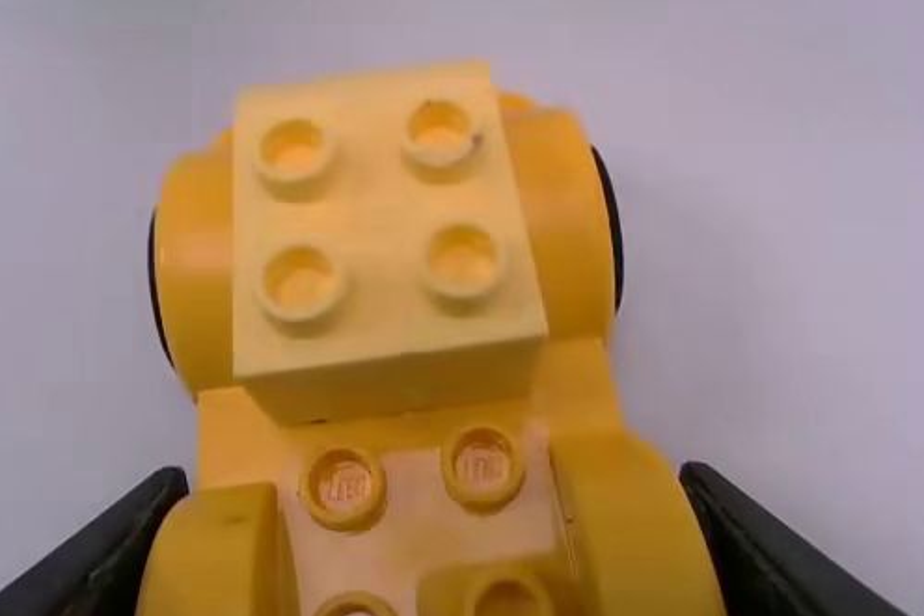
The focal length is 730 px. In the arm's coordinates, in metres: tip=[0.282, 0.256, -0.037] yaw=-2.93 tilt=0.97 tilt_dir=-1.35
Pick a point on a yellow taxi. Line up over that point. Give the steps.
Yellow taxi: pixel (392, 224)
Where the gripper would land: (437, 509)
Gap right in the picture ≈ -0.004 m
Gap up in the picture ≈ 0.025 m
Picture right, in the arm's axes = (cos(yaw), sin(yaw)) = (cos(-2.93), sin(-2.93)) = (-0.978, -0.210)
Picture up, in the arm's axes = (-sin(yaw), cos(yaw)) = (0.210, -0.978)
Move = gap right · picture right + gap up · picture up = -0.004 · (-0.978, -0.210) + 0.025 · (0.210, -0.978) = (0.009, -0.024) m
Target = tip + move = (0.282, 0.256) + (0.009, -0.024) = (0.291, 0.232) m
Distance to move = √(0.009² + (-0.024)²) = 0.026 m
Lined up already (within 0.02 m)? 0.026 ≥ 0.02, so no
